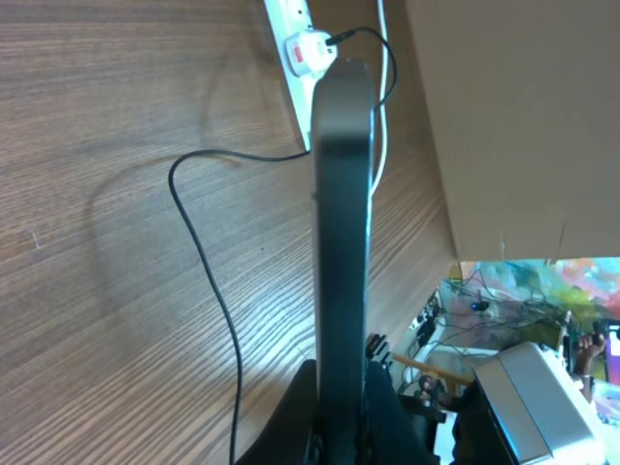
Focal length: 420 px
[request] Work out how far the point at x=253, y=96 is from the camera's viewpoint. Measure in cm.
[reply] ~50.7 cm
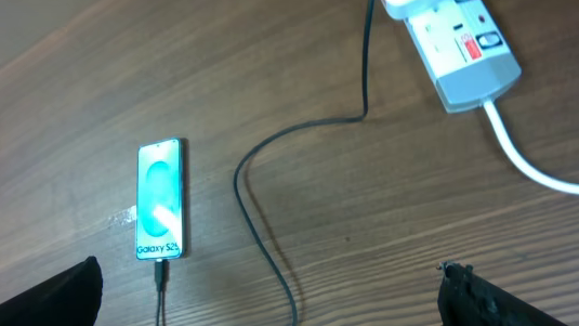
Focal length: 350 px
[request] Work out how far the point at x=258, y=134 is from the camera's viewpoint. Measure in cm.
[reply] ~40.6 cm
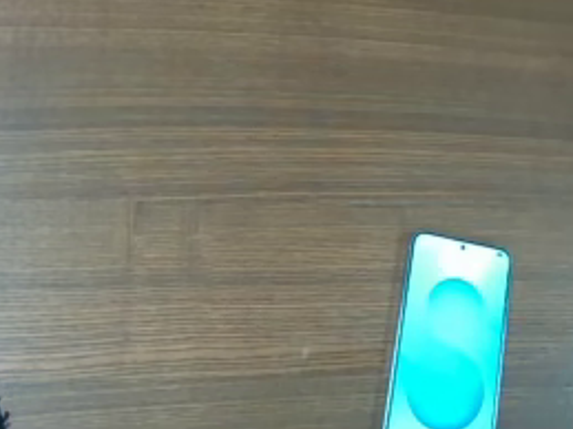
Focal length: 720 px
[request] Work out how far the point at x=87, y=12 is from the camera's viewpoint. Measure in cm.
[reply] ~46.1 cm
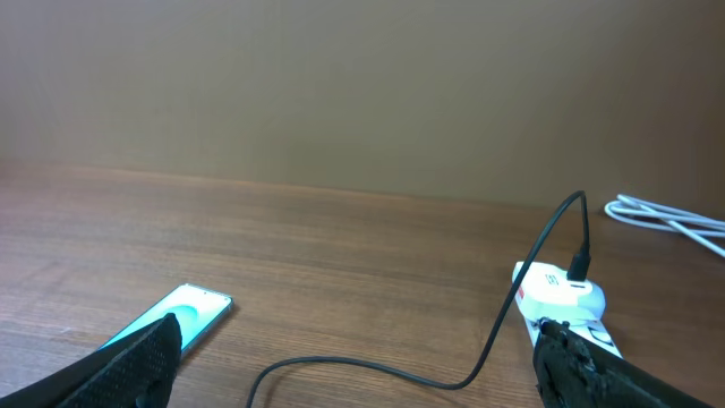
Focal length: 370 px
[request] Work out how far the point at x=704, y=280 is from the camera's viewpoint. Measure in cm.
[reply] ~44.4 cm
